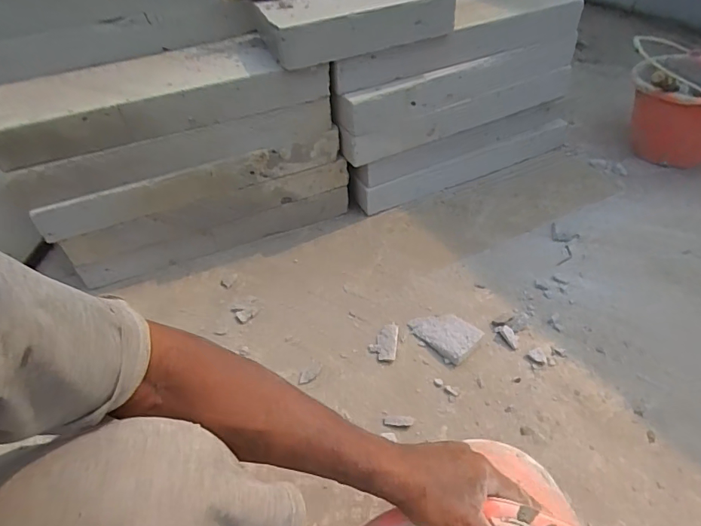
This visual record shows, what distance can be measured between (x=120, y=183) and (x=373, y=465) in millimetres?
756

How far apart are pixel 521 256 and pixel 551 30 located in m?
0.521

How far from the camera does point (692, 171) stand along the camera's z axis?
3.873 ft

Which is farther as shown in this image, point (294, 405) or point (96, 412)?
point (294, 405)

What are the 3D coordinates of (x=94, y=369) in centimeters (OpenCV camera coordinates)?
(-16.3, 6.8, 30.0)

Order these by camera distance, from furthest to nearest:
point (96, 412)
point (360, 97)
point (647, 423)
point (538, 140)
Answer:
point (538, 140)
point (360, 97)
point (647, 423)
point (96, 412)

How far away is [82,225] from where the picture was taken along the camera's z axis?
933 mm

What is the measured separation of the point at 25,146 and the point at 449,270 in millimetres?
825

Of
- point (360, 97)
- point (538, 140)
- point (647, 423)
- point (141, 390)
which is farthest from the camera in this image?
point (538, 140)

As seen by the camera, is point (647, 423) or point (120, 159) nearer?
point (647, 423)

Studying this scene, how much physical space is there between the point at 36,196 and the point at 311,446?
2.446 ft

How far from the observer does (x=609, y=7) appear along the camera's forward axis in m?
1.946

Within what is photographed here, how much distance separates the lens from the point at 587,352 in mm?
836

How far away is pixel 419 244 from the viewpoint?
3.564 ft

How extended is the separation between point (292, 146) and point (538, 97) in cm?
63.6

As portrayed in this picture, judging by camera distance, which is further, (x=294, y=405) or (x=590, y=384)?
(x=590, y=384)

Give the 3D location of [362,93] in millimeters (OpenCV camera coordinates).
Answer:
(24, -347, 964)

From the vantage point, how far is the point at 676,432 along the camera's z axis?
2.373 ft

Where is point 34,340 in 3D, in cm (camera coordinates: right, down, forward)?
(-17.9, 4.4, 26.6)

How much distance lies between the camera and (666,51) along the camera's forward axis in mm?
1210

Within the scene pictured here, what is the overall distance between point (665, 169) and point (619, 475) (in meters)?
0.871

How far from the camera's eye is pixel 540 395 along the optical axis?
0.786 m

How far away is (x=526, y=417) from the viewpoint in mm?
757
